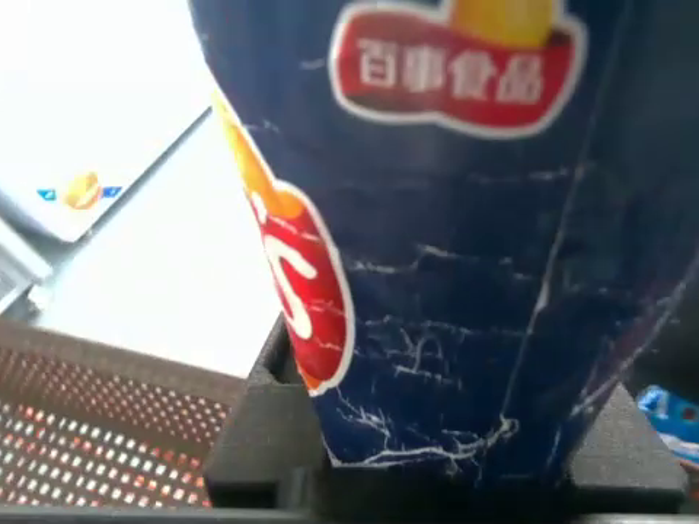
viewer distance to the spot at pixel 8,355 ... 14.8 inches
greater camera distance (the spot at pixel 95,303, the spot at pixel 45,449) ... The spot at pixel 95,303
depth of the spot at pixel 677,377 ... 20.6 inches
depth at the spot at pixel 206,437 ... 13.2 inches
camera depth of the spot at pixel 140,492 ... 13.7 inches
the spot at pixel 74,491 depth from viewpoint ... 14.0 inches
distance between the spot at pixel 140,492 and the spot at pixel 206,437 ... 2.6 inches
